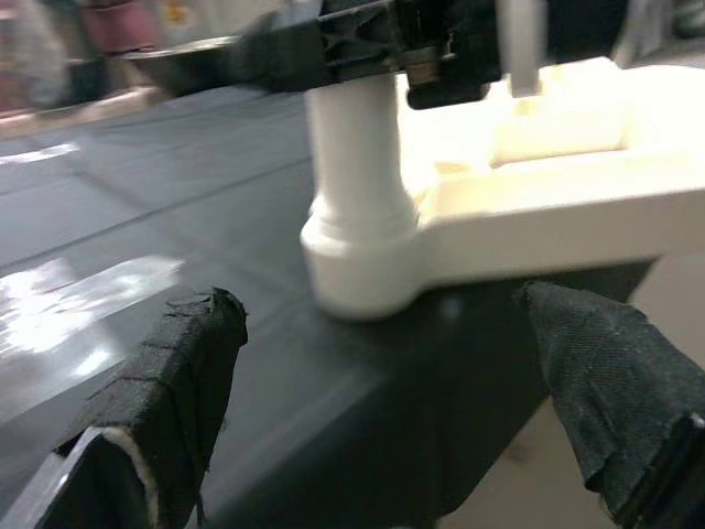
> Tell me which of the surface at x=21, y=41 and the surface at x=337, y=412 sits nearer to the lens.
Looking at the surface at x=21, y=41 and the surface at x=337, y=412, the camera sits closer to the surface at x=337, y=412.
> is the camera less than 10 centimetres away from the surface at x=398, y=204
No
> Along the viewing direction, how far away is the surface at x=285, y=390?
From the look of it, the surface at x=285, y=390 is 18.4 centimetres from the camera.
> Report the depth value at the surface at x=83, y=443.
Seen from the camera, the surface at x=83, y=443 lies at a depth of 5.8 centimetres.
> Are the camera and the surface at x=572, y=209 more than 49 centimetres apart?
No
